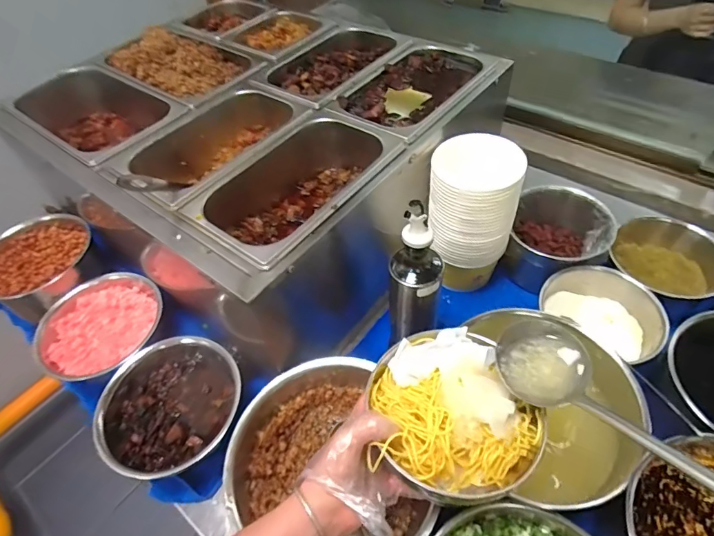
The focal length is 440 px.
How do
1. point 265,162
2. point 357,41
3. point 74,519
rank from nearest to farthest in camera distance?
1. point 265,162
2. point 357,41
3. point 74,519

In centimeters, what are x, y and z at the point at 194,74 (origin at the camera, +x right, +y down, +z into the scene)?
(-27.8, -33.1, 74.9)

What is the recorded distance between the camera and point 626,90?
1022mm

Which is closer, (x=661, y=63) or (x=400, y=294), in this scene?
(x=400, y=294)

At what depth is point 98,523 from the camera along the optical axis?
1166 millimetres

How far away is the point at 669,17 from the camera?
113.3cm

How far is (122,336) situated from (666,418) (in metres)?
0.713

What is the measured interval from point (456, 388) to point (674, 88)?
992mm

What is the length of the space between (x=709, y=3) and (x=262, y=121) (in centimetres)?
110.7

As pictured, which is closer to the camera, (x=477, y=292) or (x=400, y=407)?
(x=400, y=407)

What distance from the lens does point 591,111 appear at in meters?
1.015

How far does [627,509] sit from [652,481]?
0.238 ft

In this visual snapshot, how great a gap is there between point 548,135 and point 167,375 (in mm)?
876

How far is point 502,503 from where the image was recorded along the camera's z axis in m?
0.423

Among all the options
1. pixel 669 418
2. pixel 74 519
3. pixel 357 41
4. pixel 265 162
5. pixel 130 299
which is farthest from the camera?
pixel 74 519

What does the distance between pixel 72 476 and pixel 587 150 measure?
1.558m

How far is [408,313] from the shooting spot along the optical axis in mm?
550

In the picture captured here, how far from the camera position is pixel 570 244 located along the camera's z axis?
70.8cm

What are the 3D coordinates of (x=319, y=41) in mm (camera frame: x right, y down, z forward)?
(-69, -420, 814)

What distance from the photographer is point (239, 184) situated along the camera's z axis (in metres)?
0.563

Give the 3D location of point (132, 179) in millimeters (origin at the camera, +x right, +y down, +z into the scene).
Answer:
(-246, -97, 478)

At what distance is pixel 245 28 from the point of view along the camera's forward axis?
856mm
